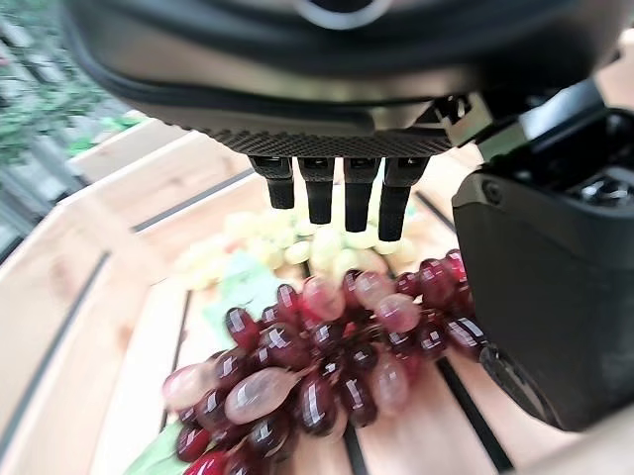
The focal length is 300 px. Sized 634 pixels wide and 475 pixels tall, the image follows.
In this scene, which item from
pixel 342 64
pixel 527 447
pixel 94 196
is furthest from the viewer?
pixel 94 196

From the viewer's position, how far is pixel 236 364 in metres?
0.172

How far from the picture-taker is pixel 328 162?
12.8 cm

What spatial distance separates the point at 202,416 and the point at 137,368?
0.161m

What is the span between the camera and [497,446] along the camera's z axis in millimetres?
149

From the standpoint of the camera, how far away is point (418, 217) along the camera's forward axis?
0.897 feet

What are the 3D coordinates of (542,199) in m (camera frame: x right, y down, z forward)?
(0.039, -0.009, 0.056)

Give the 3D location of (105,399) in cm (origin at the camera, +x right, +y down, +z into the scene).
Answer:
(-19.4, 13.0, 25.6)

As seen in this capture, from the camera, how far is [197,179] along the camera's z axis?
14.10 inches

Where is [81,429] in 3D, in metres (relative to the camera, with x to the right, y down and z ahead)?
(-0.192, 0.140, 0.227)

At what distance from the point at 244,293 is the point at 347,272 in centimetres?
12.6

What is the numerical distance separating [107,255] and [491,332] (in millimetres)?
394

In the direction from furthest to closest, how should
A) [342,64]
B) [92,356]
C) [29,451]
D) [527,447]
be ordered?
[92,356], [29,451], [527,447], [342,64]

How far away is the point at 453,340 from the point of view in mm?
178

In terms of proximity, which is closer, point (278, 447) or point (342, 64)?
point (342, 64)

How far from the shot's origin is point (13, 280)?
0.791ft

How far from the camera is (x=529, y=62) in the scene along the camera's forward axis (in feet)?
0.156

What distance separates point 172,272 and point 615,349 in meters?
0.395

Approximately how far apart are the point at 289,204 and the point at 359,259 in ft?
0.397

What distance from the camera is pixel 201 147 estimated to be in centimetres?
34.1

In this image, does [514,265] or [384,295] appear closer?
[514,265]

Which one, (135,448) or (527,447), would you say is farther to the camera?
(135,448)

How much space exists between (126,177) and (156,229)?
0.222ft
